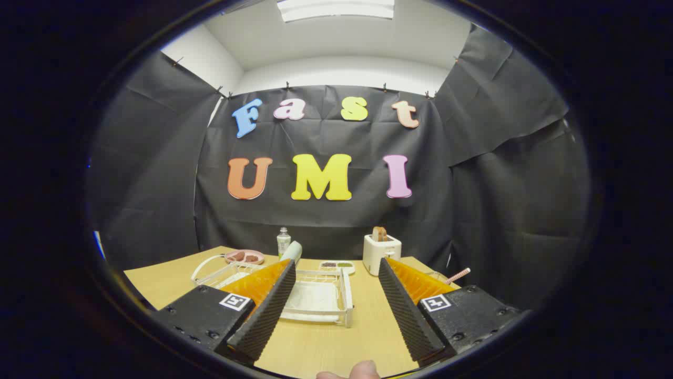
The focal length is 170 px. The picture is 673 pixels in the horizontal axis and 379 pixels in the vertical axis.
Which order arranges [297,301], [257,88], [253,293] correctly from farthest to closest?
[257,88], [297,301], [253,293]

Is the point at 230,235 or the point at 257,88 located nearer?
the point at 230,235

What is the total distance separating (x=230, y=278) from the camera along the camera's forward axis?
420mm

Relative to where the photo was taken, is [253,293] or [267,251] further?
[267,251]

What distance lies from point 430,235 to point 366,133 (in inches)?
33.82

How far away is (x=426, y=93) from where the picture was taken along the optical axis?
3.490 ft

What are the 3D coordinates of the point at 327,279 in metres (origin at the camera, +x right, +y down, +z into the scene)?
(-0.048, 0.343, 0.526)

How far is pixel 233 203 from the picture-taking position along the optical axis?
35.58 inches

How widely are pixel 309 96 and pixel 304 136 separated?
405 mm

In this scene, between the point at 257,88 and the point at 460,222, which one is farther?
the point at 257,88

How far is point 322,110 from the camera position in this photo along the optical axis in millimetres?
1022

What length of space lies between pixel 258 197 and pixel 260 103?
81.7 cm

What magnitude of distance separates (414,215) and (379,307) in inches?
29.73

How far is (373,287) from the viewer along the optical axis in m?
0.47

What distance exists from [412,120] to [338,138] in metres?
0.57

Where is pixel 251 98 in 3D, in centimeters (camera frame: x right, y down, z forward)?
(-72.0, -87.7, 99.5)

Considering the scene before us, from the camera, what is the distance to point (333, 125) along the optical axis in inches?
39.89

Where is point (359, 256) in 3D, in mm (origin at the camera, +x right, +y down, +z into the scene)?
(104, 410, 921)

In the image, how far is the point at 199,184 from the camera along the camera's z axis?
857 millimetres

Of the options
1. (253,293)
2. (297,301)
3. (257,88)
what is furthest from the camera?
(257,88)

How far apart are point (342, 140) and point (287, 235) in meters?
0.71

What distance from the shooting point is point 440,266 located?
3.025 ft

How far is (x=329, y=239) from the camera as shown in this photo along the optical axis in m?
0.93
